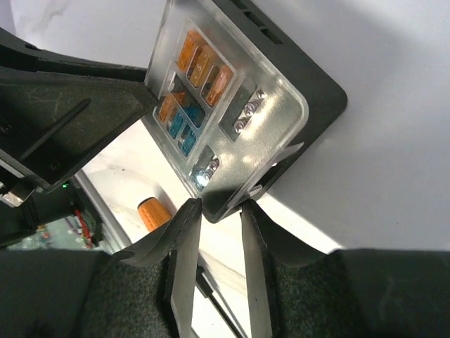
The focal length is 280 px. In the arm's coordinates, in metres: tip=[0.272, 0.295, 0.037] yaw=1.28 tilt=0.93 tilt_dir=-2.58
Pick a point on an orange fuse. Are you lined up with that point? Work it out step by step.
Orange fuse: at (194, 41)
Where the gripper would land, going straight down: (216, 204)
Error right in the picture ≈ -0.005 m
Error up in the picture ≈ 0.080 m
Picture right, in the arm's axes = (cos(yaw), sin(yaw)) = (cos(1.28), sin(1.28)) = (0.287, 0.958)
Picture up, in the arm's axes = (-sin(yaw), cos(yaw)) = (-0.958, 0.287)
Move = error right × picture right + error up × picture up = -0.005 × (0.287, 0.958) + 0.080 × (-0.958, 0.287) = (-0.078, 0.018) m
Goal = tip + move = (0.272, 0.295) + (-0.078, 0.018) = (0.194, 0.313) m
Distance to move = √((-0.078)² + 0.018²) = 0.080 m
Lined up (within 0.02 m)? 0.080 ≥ 0.02, so no
